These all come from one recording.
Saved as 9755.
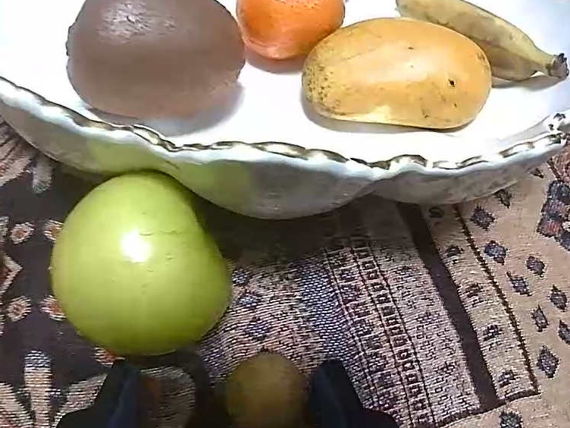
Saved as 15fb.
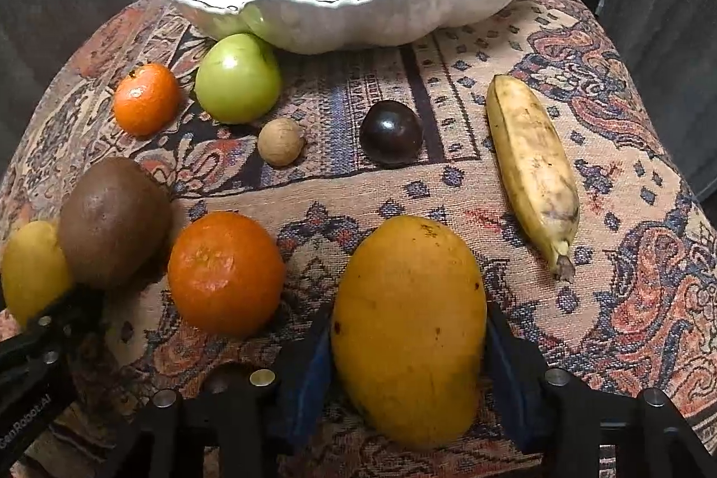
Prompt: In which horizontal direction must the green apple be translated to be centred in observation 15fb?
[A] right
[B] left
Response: A

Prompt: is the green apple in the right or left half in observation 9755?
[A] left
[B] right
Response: A

